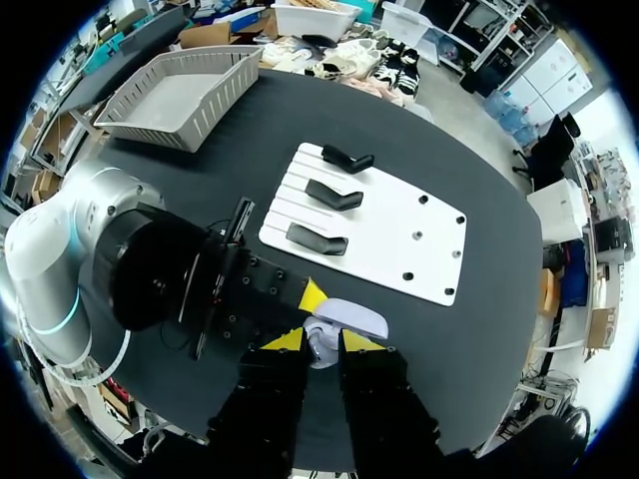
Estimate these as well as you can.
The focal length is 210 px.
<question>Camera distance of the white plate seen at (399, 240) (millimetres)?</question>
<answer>277 millimetres</answer>
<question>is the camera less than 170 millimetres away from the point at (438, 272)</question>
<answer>no</answer>
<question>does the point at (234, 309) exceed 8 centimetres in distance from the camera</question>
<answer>yes</answer>
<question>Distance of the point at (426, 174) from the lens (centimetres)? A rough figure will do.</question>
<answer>31 centimetres</answer>
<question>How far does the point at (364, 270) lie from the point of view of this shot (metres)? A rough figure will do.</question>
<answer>0.26 metres</answer>
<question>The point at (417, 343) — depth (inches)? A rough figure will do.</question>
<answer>10 inches</answer>
